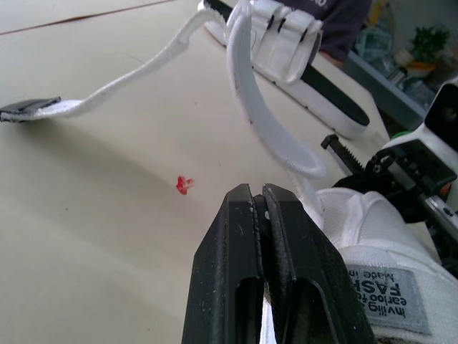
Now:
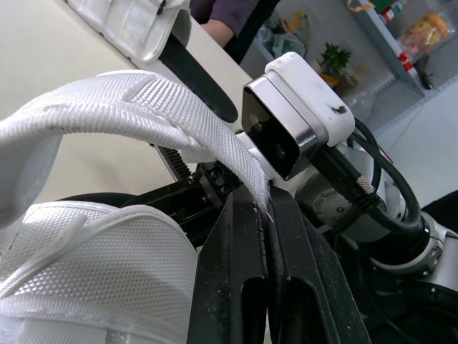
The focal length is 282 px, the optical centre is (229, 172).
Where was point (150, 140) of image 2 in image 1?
moved
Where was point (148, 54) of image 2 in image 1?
[291, 76]
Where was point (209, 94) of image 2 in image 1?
[343, 102]
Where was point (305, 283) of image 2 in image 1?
on the gripper
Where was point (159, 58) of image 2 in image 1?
[301, 78]
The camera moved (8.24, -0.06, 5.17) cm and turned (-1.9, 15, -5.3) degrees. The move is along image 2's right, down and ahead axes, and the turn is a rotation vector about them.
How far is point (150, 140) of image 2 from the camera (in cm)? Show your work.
Same point in image 1: it moved, so can't triangulate
Estimated depth ≈ 6.5 cm
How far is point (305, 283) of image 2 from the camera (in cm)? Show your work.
Same point in image 1: it moves with the camera, so can't triangulate
Estimated depth ≈ 5.7 cm
